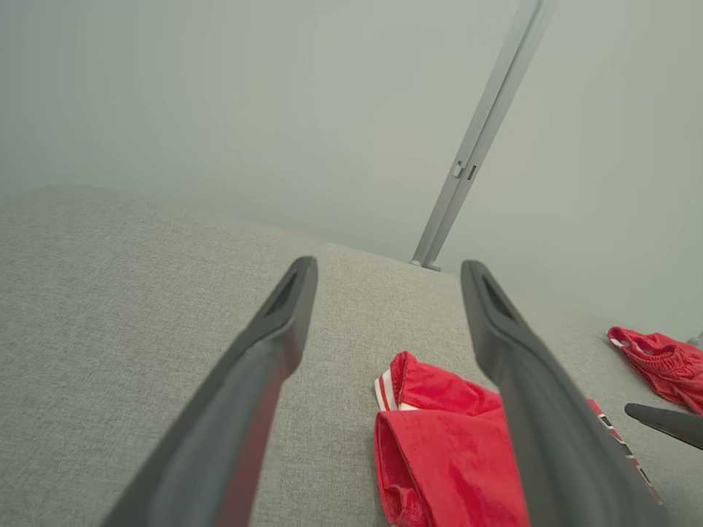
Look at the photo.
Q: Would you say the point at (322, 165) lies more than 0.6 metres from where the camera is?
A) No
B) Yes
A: B) Yes
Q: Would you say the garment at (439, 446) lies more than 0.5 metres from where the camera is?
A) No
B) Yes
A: A) No
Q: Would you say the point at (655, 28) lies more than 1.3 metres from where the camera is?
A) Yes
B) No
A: B) No
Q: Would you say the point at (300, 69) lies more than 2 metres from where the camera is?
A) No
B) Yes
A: A) No
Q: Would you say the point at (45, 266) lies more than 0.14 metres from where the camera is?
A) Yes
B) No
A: A) Yes
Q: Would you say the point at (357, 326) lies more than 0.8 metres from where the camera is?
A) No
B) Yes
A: A) No
